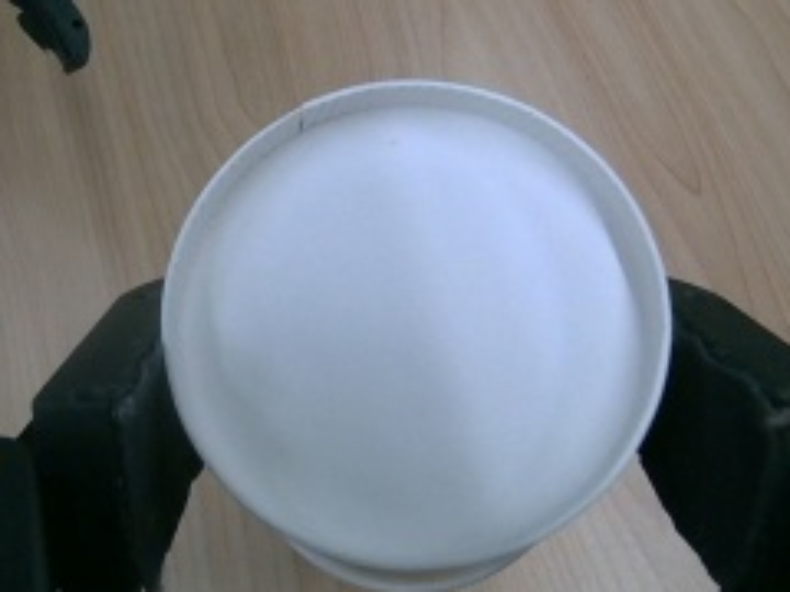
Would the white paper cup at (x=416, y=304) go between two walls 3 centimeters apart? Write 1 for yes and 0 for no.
0

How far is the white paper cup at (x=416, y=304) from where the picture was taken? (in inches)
3.2 inches

